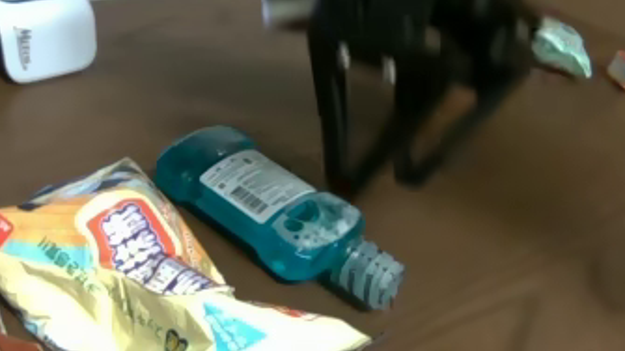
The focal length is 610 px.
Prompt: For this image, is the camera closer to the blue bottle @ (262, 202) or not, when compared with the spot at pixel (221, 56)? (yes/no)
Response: Yes

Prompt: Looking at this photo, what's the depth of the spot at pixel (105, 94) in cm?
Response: 51cm from the camera.

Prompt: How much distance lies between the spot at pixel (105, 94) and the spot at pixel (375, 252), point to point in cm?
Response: My estimate is 28cm.

